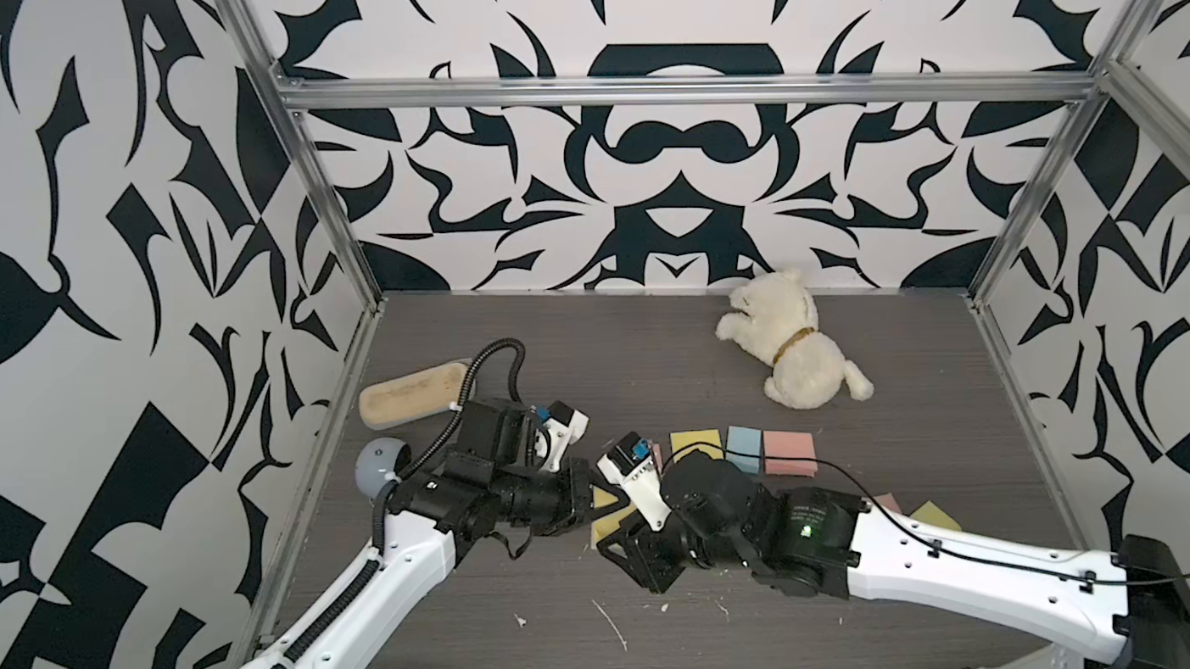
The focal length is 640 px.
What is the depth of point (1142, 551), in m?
0.446
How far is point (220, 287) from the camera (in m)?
0.840
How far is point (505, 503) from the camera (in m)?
0.659
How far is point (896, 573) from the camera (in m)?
0.484
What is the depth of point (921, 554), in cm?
48.4
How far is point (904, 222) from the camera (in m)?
1.131
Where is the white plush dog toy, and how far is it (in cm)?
(774, 318), 105.4 cm
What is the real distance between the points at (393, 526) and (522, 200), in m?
0.695
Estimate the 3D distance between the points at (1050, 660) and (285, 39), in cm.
114.8
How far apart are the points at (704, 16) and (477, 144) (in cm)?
39.7
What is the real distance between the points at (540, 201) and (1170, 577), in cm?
94.6
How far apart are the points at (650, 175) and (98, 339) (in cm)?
75.6
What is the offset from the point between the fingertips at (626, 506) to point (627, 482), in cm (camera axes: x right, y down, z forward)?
0.6, -5.4, -13.3
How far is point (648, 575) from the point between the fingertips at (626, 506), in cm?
16.0
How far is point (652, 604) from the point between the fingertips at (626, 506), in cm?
18.3
